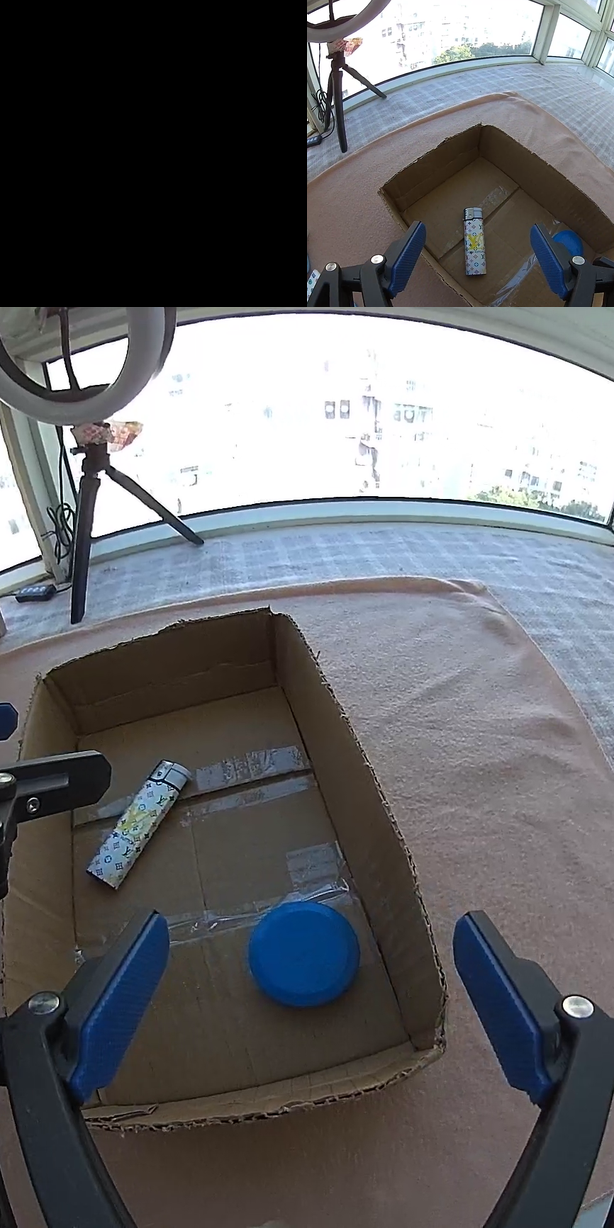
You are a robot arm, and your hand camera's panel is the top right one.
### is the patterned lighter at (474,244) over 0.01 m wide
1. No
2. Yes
2. Yes

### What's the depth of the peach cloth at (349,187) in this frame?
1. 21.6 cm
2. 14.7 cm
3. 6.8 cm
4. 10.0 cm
1. 21.6 cm

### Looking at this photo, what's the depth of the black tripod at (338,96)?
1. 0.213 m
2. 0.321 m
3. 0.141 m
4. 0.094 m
1. 0.213 m

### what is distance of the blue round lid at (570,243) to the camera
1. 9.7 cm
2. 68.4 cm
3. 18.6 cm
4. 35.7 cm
3. 18.6 cm

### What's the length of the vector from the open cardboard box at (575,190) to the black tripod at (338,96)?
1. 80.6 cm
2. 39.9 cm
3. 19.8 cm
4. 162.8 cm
2. 39.9 cm

